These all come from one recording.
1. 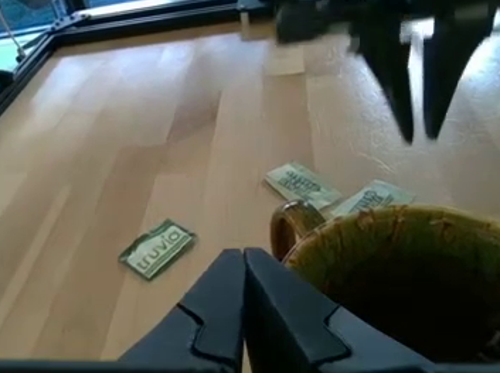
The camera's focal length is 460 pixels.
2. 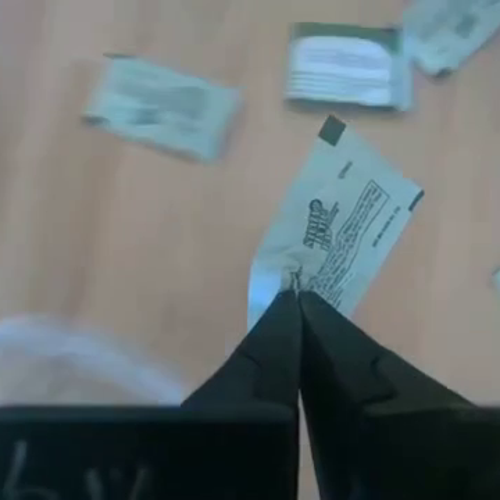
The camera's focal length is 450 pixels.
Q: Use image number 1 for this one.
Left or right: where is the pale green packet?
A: left
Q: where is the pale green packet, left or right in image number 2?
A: left
